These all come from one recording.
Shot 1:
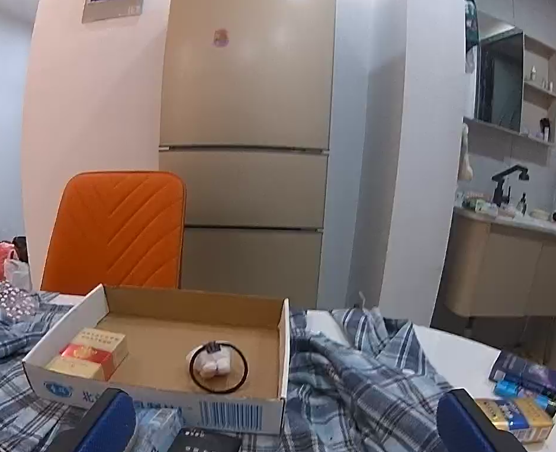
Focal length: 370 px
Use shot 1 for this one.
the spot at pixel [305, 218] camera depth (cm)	112.3
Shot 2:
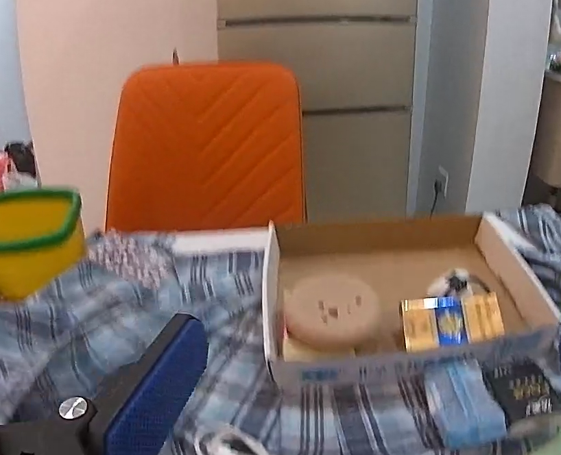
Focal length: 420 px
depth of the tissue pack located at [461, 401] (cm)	24.7
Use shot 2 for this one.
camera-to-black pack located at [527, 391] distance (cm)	24.7
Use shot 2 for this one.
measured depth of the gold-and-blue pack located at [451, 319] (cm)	32.0
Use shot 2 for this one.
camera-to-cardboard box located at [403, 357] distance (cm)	29.0
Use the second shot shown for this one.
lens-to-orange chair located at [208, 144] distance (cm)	68.9
